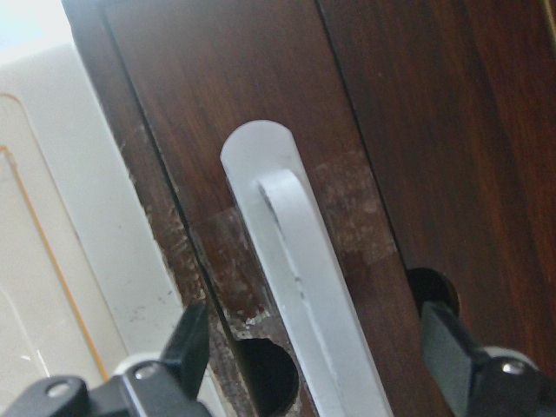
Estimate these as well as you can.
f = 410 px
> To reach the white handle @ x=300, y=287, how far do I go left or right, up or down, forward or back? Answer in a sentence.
The move is 0.006 meters left, 0.016 meters up and 0.020 meters back.
